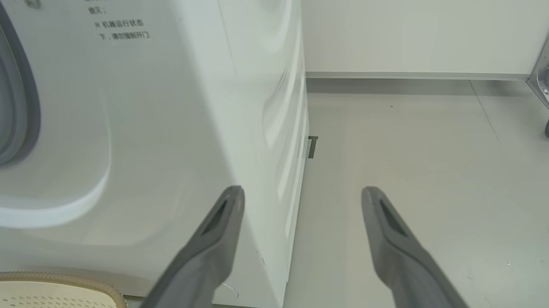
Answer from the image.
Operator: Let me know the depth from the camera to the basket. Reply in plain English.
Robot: The basket has a depth from the camera of 15.2 in.
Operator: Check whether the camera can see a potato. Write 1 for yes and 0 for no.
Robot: 0
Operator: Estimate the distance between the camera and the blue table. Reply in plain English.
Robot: I can't see the blue table here.
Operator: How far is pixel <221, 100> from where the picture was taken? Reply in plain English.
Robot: Pixel <221, 100> appears at a camera distance of 8.6 in.
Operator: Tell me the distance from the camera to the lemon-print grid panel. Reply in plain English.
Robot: I don't see a lemon-print grid panel.
